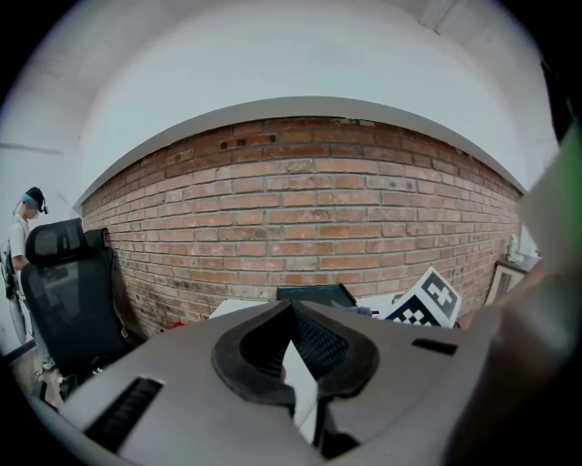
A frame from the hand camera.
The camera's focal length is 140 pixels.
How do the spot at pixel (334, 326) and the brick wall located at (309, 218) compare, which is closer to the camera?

the spot at pixel (334, 326)

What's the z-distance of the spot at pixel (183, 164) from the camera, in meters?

0.473 meters

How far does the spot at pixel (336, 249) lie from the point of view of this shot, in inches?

18.9 inches

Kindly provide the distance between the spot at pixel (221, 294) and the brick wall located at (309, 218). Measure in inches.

19.2 inches

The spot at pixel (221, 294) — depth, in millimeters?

528 millimeters

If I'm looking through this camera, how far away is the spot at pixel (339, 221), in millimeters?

468 millimeters

